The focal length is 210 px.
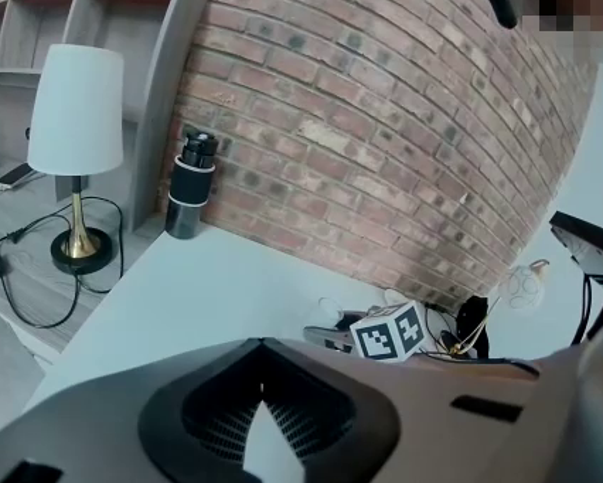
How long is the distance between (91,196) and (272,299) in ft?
1.990

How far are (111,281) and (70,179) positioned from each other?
361 mm

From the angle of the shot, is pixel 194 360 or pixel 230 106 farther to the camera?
pixel 230 106

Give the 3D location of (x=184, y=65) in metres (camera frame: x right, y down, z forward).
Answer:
(-0.255, -0.418, 0.364)

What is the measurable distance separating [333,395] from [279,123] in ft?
1.722

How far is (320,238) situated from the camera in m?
0.641

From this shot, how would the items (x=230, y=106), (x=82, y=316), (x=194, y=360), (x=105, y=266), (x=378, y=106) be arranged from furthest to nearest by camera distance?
(x=378, y=106) → (x=230, y=106) → (x=105, y=266) → (x=82, y=316) → (x=194, y=360)

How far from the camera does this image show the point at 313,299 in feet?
1.789

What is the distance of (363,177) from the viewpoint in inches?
21.94

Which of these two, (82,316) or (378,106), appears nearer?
(82,316)

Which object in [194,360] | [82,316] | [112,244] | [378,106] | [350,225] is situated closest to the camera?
[194,360]

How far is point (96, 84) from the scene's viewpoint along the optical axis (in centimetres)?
15.9

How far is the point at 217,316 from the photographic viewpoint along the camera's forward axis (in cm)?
36.3

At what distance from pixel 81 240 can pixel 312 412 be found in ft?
1.556

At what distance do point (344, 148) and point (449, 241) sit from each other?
1.626ft

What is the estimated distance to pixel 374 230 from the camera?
64.2 centimetres

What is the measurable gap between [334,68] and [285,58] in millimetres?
114

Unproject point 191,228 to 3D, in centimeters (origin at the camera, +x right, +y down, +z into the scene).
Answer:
(-26.3, -3.1, 47.0)

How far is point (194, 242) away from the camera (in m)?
0.490

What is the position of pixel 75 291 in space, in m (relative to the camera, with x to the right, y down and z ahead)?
(-0.382, 0.091, 0.240)

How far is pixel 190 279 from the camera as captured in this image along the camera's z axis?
0.396 meters

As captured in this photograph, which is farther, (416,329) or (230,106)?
(230,106)

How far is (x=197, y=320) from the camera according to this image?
1.098ft
